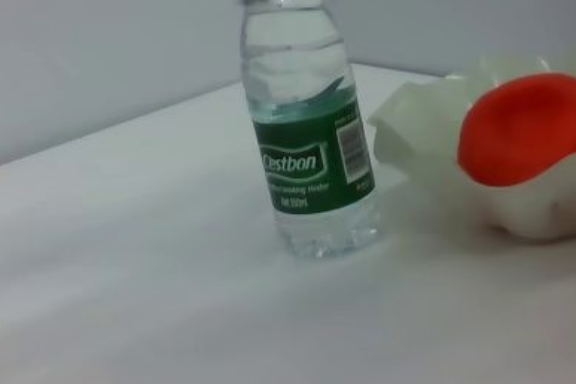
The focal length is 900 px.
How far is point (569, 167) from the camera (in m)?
0.404
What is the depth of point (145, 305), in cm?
49.5
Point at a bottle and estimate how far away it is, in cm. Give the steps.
Location: (296, 73)
Opposite edges: (256, 133), (359, 110)
Size in pixels = √((359 - 256)² + (133 - 110)²) = 106 px
True size ≈ 5.7 cm
Distance = focal length · true size / size in pixels = 900 · 5.7 / 106 = 48.4 cm
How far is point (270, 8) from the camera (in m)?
0.474
